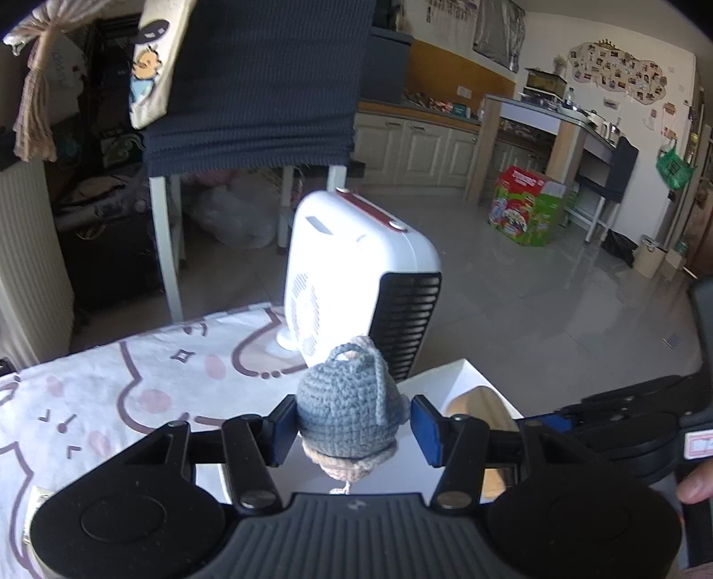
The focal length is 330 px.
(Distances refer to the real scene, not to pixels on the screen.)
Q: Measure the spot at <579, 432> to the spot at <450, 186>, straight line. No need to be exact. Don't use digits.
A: two hundred eight centimetres
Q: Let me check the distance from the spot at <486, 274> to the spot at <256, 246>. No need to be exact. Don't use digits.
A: eighty-three centimetres
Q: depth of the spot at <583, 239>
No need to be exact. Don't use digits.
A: one hundred ninety-six centimetres
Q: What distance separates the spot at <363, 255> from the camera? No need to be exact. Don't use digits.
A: twenty-nine centimetres
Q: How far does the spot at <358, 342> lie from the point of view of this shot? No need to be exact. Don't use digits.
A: fourteen centimetres
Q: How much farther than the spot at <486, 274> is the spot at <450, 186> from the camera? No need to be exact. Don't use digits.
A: seventy-five centimetres
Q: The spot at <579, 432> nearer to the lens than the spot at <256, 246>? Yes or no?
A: yes
